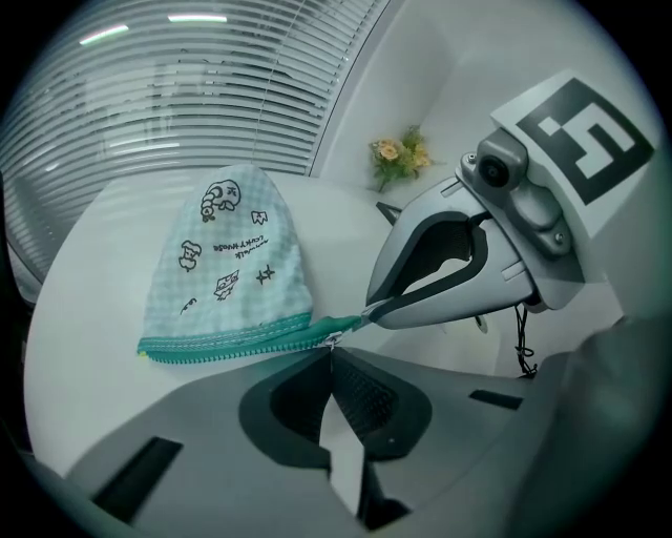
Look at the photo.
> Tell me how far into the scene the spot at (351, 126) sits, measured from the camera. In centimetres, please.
32.6 centimetres
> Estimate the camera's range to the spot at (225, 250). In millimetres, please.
116 millimetres
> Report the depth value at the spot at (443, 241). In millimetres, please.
99 millimetres
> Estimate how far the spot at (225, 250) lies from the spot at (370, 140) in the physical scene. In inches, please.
18.9 inches
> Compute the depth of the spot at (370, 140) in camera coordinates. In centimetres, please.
37.6 centimetres
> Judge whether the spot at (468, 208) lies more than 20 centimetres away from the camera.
No
